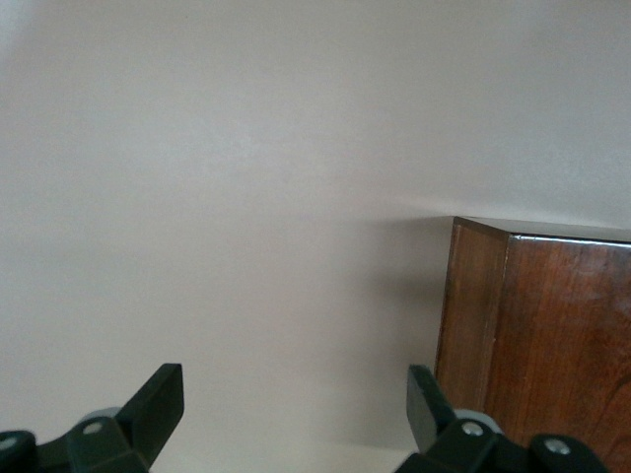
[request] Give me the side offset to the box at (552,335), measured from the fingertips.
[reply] 25.2 centimetres to the right
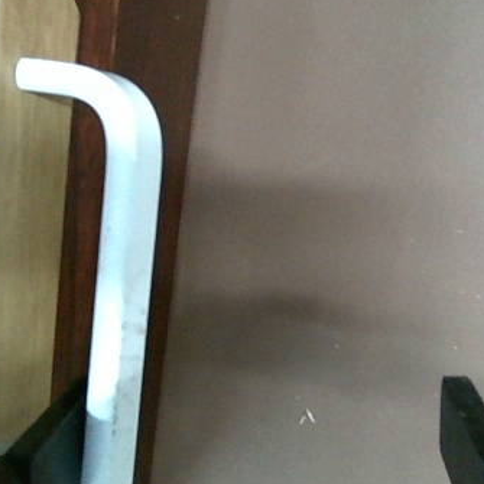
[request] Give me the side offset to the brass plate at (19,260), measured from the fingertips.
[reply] 7.2 centimetres to the left
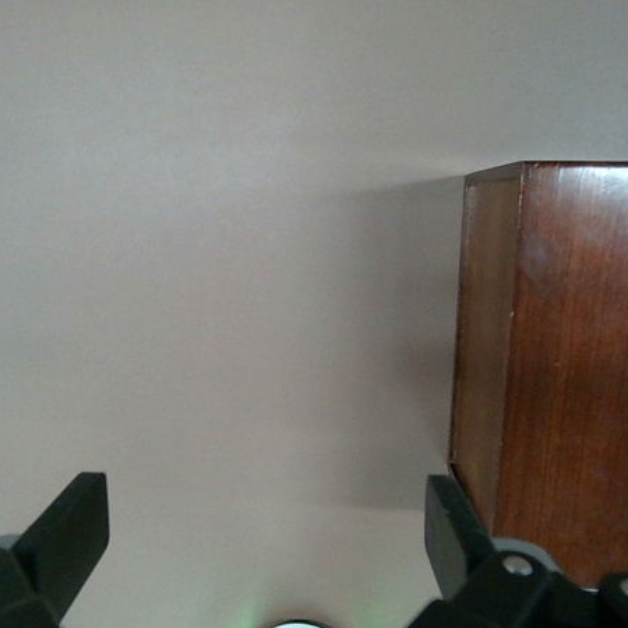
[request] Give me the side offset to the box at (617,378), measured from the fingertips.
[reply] 25.2 centimetres to the right
